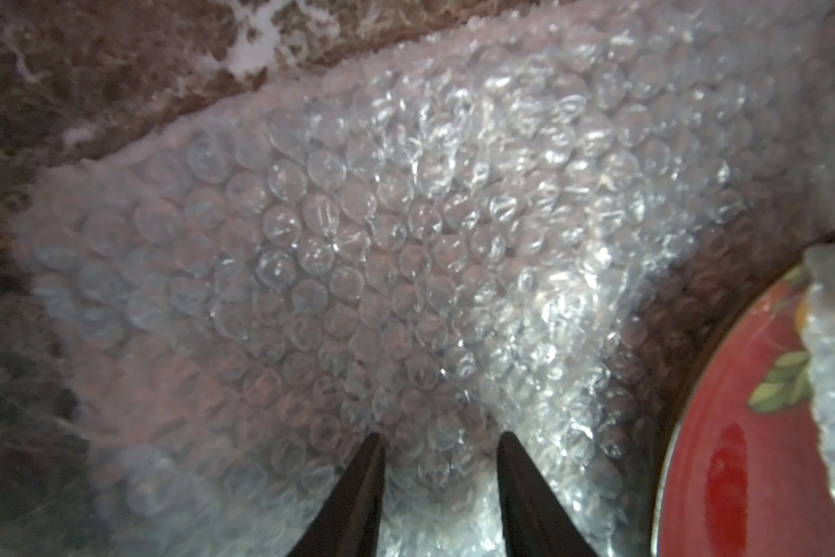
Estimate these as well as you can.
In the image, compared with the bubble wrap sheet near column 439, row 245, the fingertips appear lower.
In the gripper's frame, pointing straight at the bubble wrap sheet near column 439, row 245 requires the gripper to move up.
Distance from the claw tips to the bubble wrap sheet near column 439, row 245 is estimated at 5.8 centimeters.
